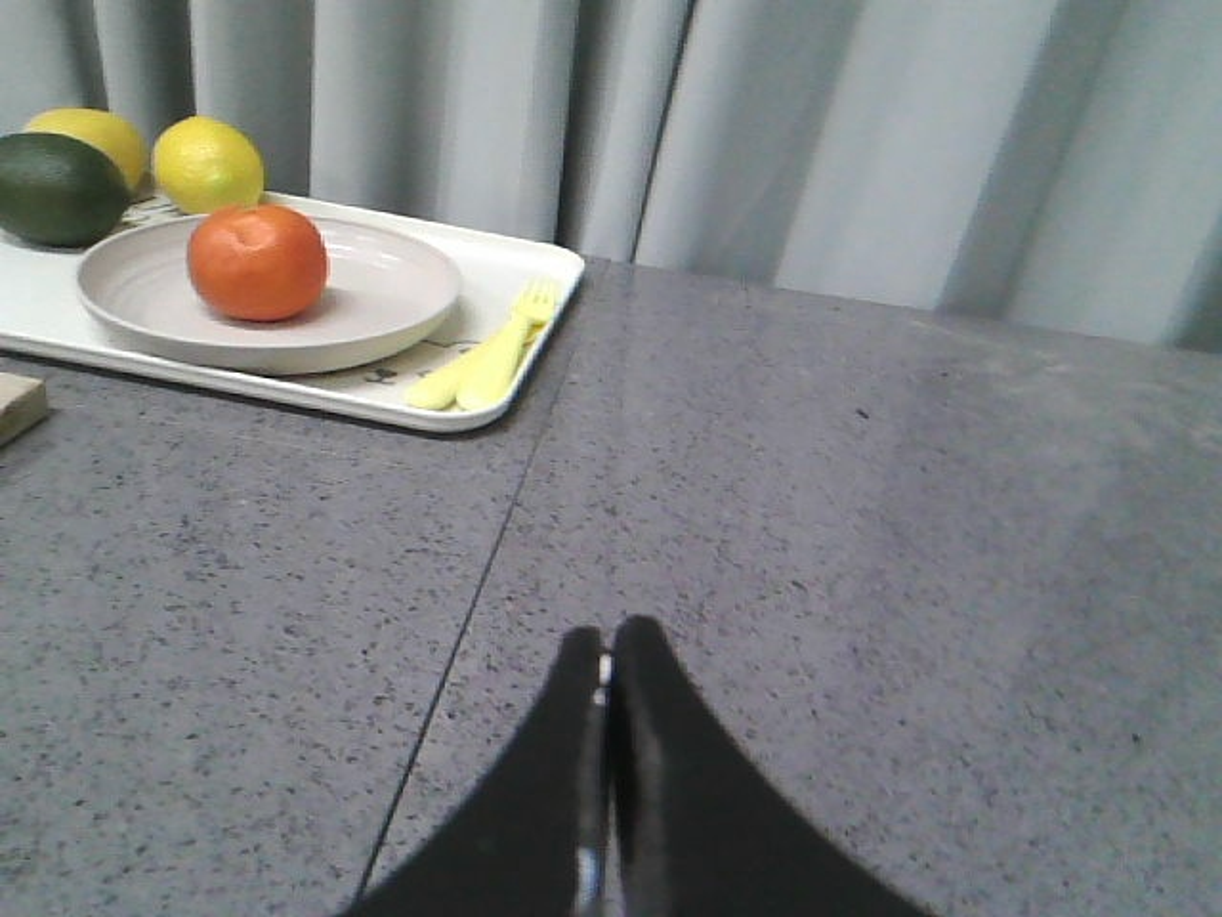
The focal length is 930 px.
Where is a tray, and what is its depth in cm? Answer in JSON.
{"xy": [44, 319], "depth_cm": 49.2}
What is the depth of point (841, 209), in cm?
65.0
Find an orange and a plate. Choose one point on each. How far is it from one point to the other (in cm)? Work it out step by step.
Orange: pixel (256, 258), depth ≈ 47.7 cm
Plate: pixel (392, 287), depth ≈ 57.1 cm
Offset in the image plane ≈ 4.6 cm
Depth offset = 57.1 − 47.7 = 9.4 cm
Total distance = √(offset in the image plane² + depth offset²) = √(4.6² + 9.4²) = 10.5 cm
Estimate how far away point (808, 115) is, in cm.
62.5
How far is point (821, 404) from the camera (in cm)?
51.4
